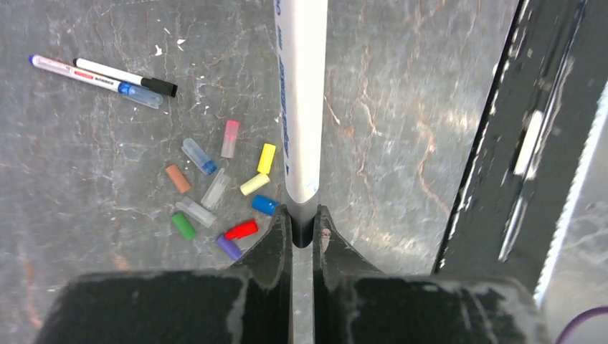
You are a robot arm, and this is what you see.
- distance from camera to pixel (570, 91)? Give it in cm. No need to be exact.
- about 33 centimetres
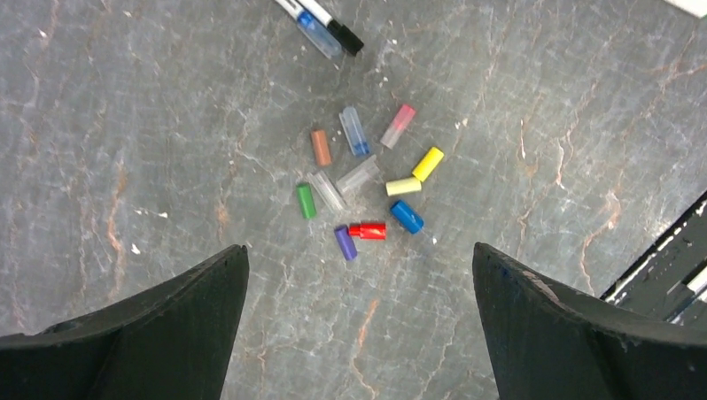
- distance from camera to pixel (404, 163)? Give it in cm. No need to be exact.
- about 34 centimetres
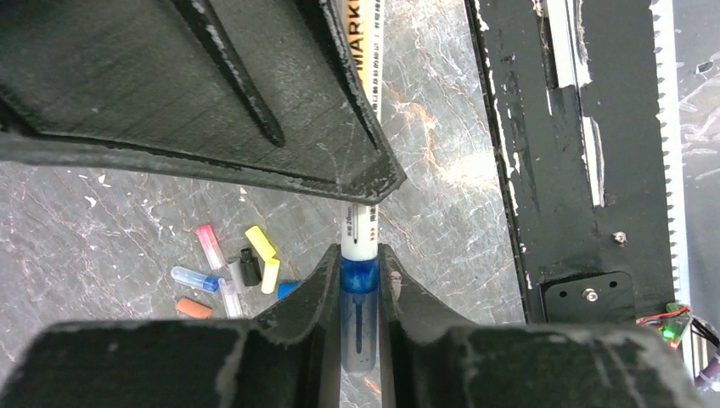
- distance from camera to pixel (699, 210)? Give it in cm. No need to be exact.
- about 29 centimetres
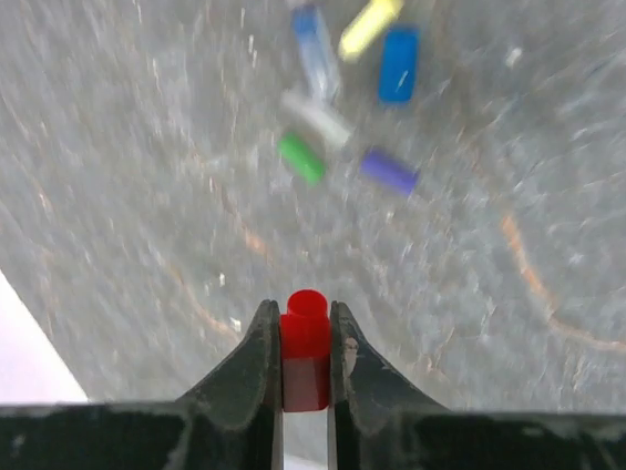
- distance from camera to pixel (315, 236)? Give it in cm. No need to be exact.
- about 31 centimetres
